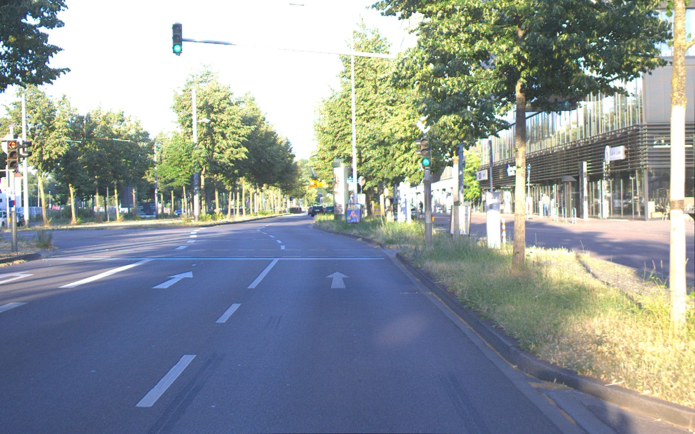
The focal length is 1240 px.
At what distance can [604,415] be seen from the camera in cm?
851

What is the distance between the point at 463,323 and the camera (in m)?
15.0

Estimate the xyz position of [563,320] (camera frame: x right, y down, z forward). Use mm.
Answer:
(2316, 1138, 13175)

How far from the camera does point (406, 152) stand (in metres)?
48.3

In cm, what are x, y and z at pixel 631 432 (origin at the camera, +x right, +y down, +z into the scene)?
(183, 139, 791)

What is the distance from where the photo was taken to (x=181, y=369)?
36.0 ft

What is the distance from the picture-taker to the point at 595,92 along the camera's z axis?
864 inches

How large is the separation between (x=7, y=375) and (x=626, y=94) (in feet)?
41.0

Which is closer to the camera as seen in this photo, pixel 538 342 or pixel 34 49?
pixel 538 342

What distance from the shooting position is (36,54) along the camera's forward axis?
3202 centimetres

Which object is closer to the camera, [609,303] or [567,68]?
[609,303]

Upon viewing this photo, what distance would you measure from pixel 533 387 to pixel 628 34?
11120 mm

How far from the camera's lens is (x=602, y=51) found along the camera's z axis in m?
19.3

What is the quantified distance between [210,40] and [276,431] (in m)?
27.1

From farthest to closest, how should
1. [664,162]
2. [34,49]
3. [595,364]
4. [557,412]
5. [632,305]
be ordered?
[664,162] > [34,49] > [632,305] > [595,364] > [557,412]

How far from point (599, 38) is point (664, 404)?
11.8 m

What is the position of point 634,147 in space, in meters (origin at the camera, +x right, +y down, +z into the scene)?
(15.35, -3.47, 65.89)

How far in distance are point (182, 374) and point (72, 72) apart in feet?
76.9

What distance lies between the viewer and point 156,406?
9057 mm

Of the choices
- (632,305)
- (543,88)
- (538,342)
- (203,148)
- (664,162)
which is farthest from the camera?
(203,148)

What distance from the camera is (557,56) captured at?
19.3 meters

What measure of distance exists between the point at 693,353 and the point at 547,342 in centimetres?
132

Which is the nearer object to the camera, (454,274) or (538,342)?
(538,342)
